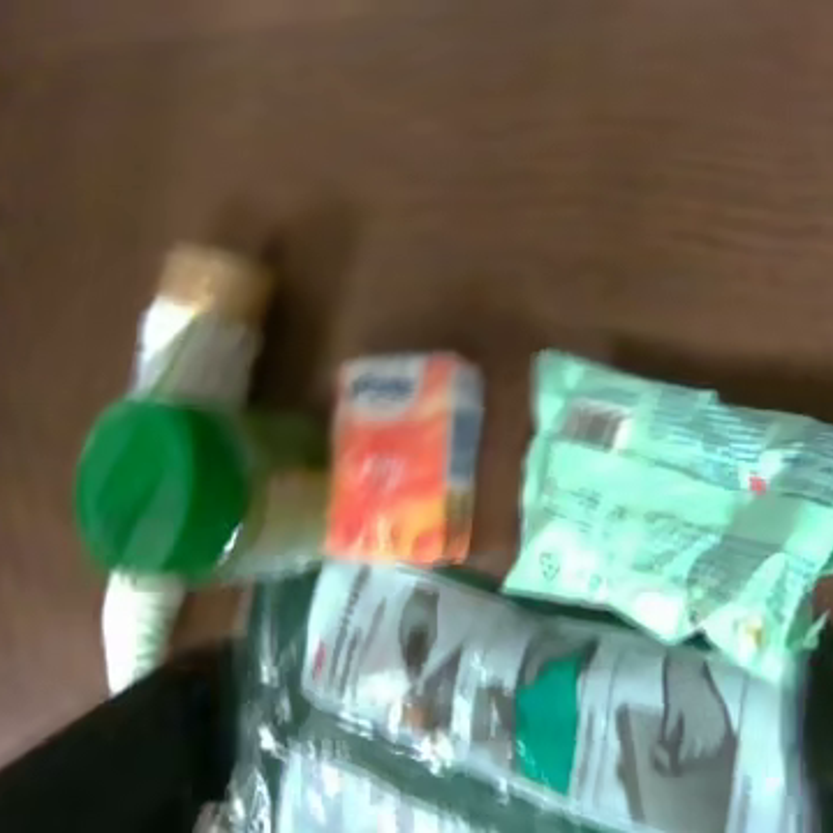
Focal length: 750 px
Prompt: Suppose the barcode gets flicked horizontally so it crosses the whole picture before leaving. Does it go left or right?
Response: left

Prompt: After the wrist spins the camera 360 degrees about its viewing axis, where does the barcode appear, right or left?
Response: right

Prompt: If you stood in front of the camera looking at it, would the pale green printed pouch be on your right?
Response: no

Prompt: Which vertical rule-of-thirds line is the pale green printed pouch farther from: left or right?
Response: left

